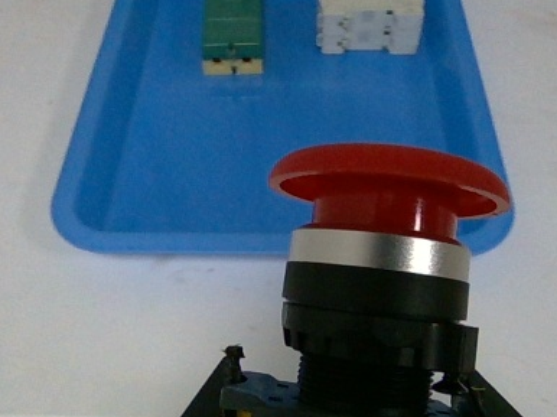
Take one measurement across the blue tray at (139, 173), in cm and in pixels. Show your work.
Physical span ~ 26.0 cm
Edges: (87, 90), (485, 94)
Span in pixels = sqrt((485 - 87)**2 + (94 - 90)**2) = 398 px
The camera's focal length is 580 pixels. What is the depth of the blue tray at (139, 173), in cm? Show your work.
Distance = focal length * physical span / span in pixels = 580 * 26.0 / 398 = 37.9 cm
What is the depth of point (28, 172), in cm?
37.3
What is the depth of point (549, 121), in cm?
40.4
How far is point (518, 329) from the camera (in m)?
0.312
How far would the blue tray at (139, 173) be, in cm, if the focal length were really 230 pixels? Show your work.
Distance = focal length * physical span / span in pixels = 230 * 26.0 / 398 = 15.0 cm
